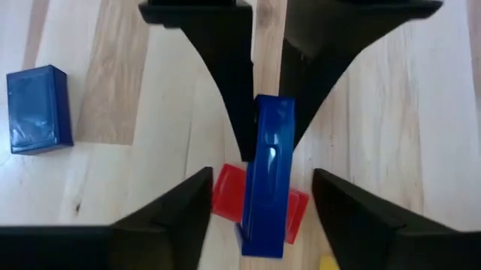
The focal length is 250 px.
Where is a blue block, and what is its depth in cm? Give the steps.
Pixel: (39, 112)
Opposite edges: (34, 69), (42, 152)
Size in pixels = √((42 - 34)² + (152 - 69)²) = 83 px
Real size ≈ 6.3 cm
Depth = focal length × real size / size in pixels = 250 × 6.3 / 83 = 19.0 cm
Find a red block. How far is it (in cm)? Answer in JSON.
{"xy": [229, 187], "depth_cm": 16.4}
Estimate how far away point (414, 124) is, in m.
0.186
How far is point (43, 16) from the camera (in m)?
0.207
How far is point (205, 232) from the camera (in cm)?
9.3
